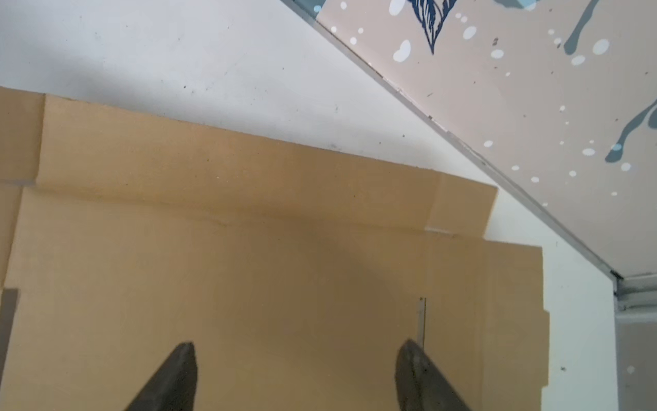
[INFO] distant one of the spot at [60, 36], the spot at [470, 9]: the spot at [470, 9]
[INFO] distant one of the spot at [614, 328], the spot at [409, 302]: the spot at [614, 328]
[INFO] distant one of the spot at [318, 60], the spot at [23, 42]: the spot at [318, 60]
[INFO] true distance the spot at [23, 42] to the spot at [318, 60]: 273 millimetres
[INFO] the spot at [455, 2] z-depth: 369 millimetres
